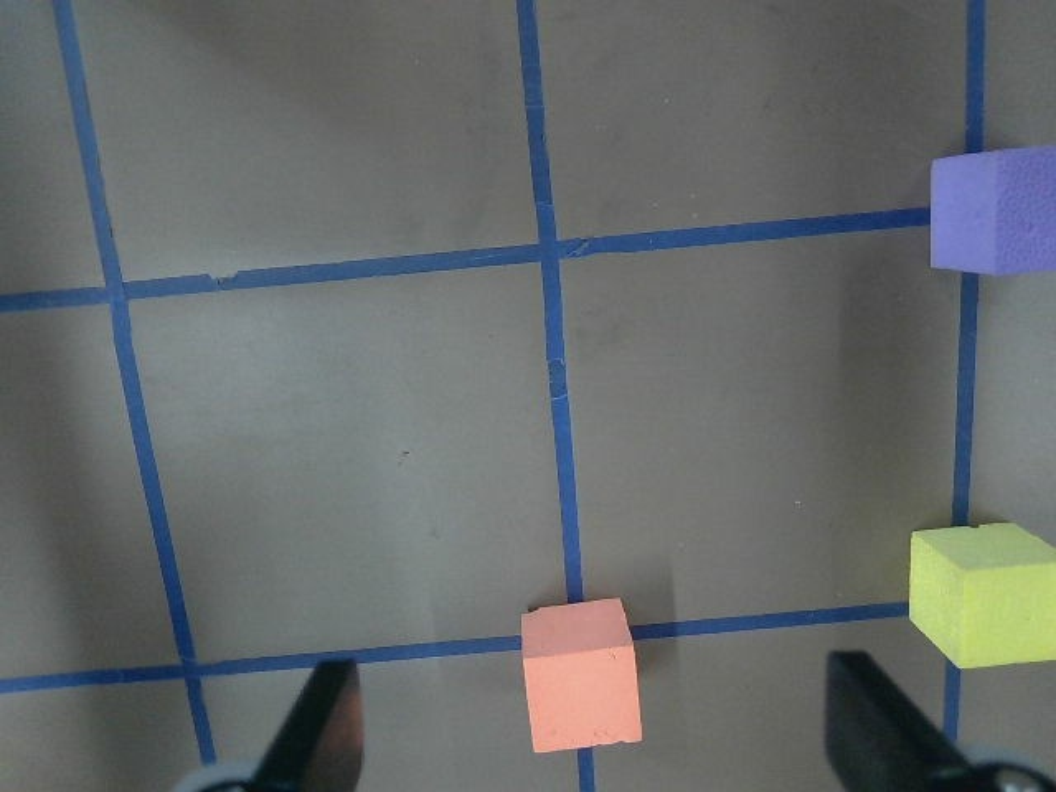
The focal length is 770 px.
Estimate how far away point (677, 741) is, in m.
0.498
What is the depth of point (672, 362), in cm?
44.4
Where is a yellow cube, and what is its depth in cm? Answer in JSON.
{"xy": [987, 594], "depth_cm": 41.2}
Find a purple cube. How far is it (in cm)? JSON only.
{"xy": [994, 207], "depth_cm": 36.9}
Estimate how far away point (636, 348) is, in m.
0.442
